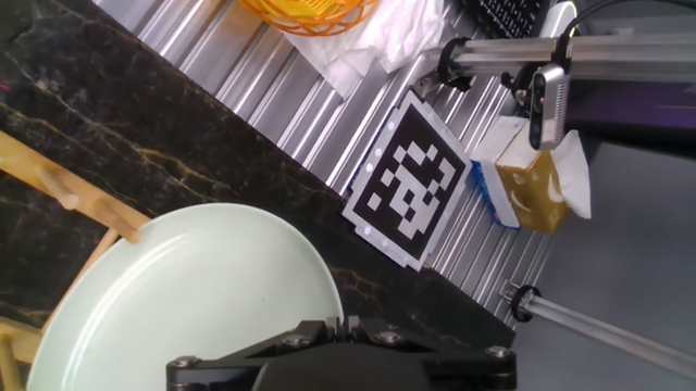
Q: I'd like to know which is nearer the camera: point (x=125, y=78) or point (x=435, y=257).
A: point (x=125, y=78)
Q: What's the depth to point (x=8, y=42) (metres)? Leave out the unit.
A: 0.332
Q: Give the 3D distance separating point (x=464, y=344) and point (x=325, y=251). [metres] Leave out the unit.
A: 0.356
